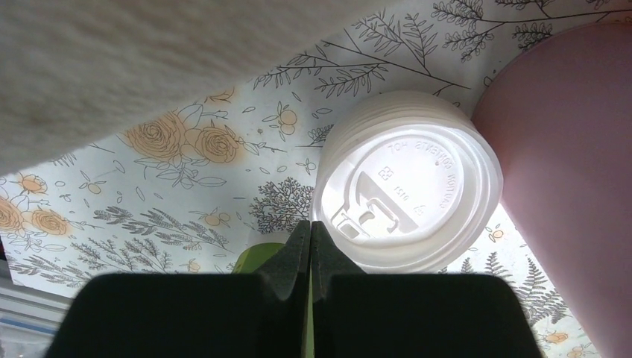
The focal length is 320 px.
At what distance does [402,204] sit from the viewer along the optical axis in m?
0.167

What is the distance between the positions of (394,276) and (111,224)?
0.929 ft

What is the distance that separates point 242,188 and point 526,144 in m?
0.170

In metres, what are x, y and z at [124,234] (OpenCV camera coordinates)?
(-0.158, 0.043, 0.261)

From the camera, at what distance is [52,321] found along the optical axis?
345 mm

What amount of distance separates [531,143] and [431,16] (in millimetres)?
78

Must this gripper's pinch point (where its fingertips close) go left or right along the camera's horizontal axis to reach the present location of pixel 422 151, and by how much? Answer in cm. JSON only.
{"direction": "right", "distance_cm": 5.2}

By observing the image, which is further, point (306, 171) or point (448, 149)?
point (306, 171)

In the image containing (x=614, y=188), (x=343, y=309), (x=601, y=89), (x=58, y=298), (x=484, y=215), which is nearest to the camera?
(x=343, y=309)

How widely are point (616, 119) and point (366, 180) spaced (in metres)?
0.097

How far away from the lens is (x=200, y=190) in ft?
0.756

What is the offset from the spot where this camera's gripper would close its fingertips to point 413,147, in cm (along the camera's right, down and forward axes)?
(4.7, -3.5, 0.1)

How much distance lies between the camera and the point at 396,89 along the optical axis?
18.0 cm

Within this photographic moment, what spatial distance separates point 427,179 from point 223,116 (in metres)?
0.125

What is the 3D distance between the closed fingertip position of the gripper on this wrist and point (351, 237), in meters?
0.034

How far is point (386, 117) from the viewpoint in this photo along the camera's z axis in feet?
0.473

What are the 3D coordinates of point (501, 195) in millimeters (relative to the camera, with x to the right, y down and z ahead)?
(91, 6, 158)

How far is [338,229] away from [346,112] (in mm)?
69

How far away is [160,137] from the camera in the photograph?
208 mm

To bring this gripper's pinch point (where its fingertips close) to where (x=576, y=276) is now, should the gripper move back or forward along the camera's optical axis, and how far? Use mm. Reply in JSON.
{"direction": "back", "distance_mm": 35}

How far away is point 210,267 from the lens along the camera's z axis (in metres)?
0.278

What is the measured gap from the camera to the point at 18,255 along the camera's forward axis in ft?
0.938

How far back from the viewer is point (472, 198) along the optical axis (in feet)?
0.528

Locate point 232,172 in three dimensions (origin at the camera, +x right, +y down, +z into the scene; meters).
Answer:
(-0.058, -0.007, 0.220)

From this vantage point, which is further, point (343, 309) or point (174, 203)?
point (174, 203)

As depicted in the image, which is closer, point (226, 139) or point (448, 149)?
point (448, 149)

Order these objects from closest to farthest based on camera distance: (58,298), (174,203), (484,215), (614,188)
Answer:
1. (614,188)
2. (484,215)
3. (174,203)
4. (58,298)
